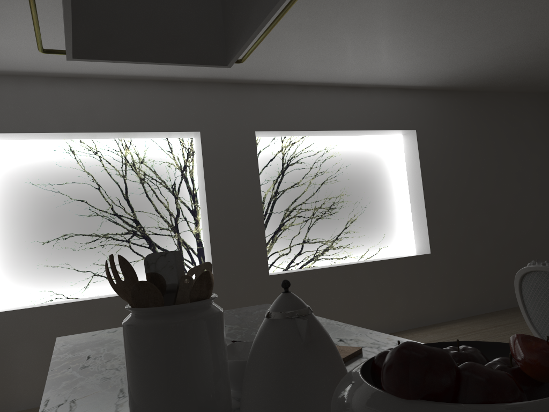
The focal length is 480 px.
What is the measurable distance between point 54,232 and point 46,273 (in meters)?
0.34

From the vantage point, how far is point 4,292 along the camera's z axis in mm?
3672

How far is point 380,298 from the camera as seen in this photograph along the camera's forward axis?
4.49m

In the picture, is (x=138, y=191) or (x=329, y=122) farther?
(x=329, y=122)

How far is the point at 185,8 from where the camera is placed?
4.03 ft

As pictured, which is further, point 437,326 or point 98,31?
point 437,326

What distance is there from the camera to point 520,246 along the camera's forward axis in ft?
17.2

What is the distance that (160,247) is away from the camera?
4.16m

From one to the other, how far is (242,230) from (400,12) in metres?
2.06

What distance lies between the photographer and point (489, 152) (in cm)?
521

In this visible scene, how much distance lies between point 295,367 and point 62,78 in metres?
3.58

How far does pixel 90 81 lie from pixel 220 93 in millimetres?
1037

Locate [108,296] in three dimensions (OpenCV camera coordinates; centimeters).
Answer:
(-125, 69, 359)

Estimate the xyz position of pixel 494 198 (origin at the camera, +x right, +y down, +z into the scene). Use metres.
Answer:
(2.39, -0.08, 5.17)

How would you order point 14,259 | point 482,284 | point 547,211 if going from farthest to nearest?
1. point 547,211
2. point 482,284
3. point 14,259

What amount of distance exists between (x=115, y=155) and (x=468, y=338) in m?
3.37

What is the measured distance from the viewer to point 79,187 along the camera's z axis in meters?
3.95

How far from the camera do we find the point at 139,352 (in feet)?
2.48

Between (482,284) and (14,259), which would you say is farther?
(482,284)

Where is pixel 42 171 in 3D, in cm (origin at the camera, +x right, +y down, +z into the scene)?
(-188, -28, 386)

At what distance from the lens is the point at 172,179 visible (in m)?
4.26

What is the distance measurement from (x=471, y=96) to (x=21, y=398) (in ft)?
16.5

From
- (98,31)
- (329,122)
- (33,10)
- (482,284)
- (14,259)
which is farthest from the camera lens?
(482,284)
